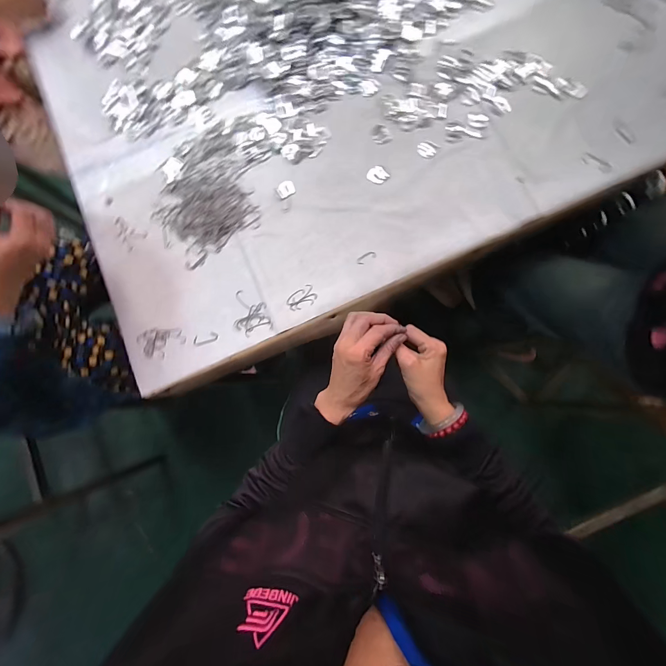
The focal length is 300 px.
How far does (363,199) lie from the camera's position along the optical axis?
54.6cm

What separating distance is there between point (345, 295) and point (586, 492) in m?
1.351

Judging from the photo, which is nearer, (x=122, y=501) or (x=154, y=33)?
(x=154, y=33)

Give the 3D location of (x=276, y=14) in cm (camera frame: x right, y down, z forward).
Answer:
(-10.6, -59.5, 56.5)

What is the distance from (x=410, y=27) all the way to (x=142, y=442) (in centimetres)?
167.0

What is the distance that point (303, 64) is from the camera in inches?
22.58

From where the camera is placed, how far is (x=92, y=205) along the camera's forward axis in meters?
0.576

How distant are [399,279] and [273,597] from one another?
43.5 cm

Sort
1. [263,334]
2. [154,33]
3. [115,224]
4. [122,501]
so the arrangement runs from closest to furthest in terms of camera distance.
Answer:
[263,334] < [115,224] < [154,33] < [122,501]

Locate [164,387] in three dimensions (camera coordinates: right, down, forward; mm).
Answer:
(-291, 94, 522)

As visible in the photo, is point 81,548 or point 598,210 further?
point 81,548

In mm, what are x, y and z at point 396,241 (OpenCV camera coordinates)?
(109, -157, 523)

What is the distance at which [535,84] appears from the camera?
548 mm

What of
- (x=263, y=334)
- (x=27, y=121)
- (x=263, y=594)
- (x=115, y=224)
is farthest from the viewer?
(x=27, y=121)

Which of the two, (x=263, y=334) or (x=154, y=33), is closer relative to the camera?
(x=263, y=334)

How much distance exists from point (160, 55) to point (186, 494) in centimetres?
162.4

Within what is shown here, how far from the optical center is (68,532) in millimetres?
1354

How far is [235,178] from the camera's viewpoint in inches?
22.38

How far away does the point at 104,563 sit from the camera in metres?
1.419

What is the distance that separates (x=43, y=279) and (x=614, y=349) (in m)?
1.145

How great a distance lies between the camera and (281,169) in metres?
0.564

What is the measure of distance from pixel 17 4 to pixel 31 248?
699 millimetres

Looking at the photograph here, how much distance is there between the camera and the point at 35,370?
576 millimetres
